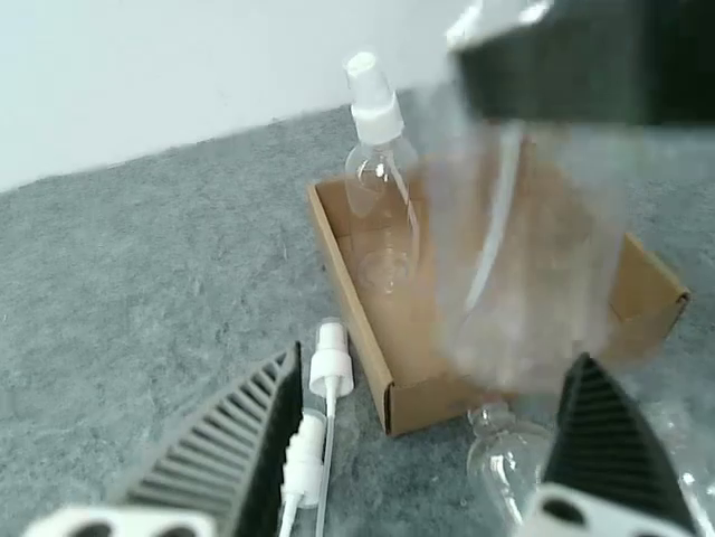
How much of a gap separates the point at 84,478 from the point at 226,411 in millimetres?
189

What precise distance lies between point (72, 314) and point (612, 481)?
306 millimetres

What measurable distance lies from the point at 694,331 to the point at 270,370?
0.23 m

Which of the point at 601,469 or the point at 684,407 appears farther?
the point at 684,407

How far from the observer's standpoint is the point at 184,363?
0.27 meters

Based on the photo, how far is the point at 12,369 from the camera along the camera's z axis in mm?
282

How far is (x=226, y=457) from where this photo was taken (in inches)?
3.42

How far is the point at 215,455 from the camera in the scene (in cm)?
8.7

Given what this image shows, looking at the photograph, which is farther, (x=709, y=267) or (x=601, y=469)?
(x=709, y=267)

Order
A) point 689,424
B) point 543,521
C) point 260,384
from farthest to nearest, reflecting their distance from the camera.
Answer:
1. point 689,424
2. point 260,384
3. point 543,521

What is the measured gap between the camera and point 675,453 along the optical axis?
8.42 inches

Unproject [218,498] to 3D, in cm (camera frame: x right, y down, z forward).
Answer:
(-2.1, 3.5, 7.8)

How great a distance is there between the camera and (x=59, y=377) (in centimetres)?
27.6

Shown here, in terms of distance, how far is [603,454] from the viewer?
85 millimetres

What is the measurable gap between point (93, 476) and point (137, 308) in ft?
0.32

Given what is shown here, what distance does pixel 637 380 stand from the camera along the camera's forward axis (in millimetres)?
235

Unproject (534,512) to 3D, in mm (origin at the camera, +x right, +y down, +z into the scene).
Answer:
(25, 34, 72)

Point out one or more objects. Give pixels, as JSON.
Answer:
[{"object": "box", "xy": [391, 375]}]
